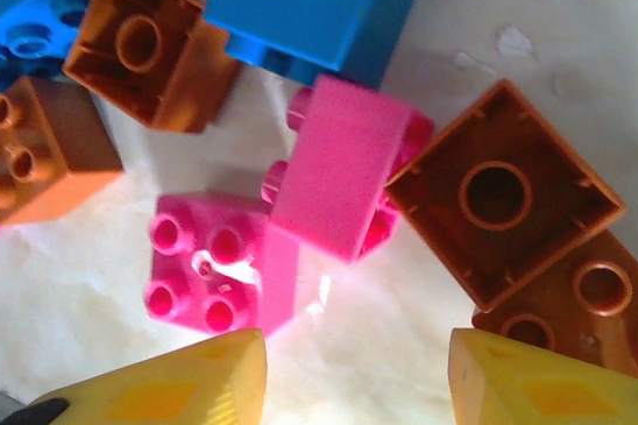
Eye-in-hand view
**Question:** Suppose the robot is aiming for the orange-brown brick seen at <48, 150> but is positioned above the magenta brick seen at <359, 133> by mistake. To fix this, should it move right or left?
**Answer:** left

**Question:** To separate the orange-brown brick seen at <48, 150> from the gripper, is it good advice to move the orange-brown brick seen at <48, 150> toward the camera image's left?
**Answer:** yes

